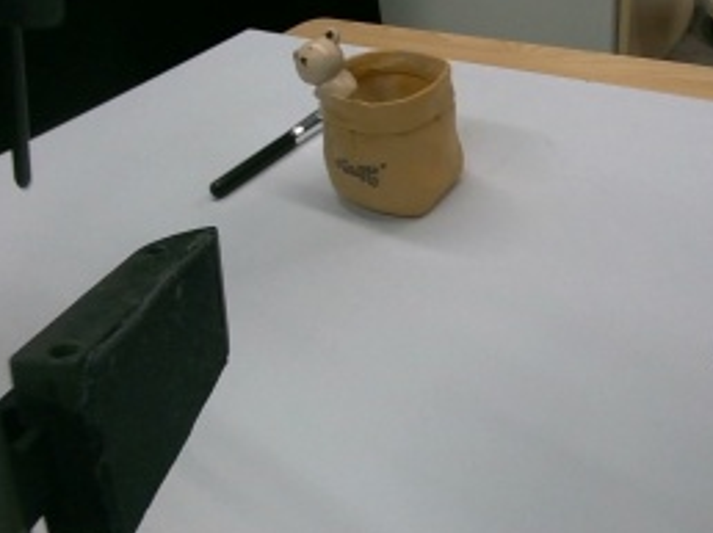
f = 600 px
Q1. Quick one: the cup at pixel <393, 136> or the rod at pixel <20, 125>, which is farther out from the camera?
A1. cup

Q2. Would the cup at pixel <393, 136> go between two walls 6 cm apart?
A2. no

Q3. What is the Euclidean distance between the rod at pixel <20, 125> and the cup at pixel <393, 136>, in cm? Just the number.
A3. 16.9

